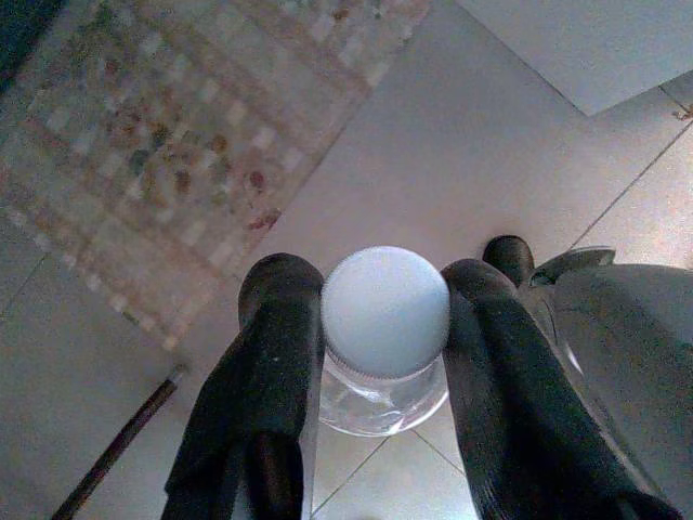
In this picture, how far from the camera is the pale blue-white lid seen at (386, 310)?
8.7 centimetres
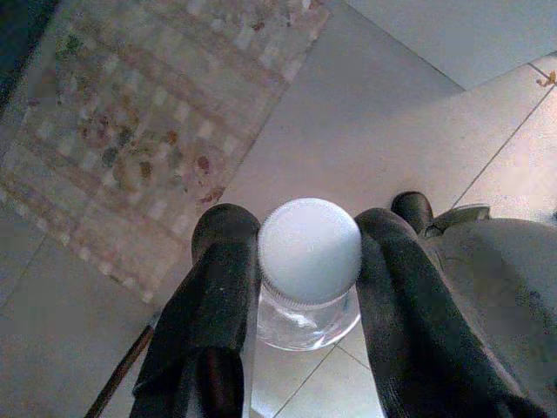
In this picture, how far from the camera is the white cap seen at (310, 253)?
8.6 centimetres
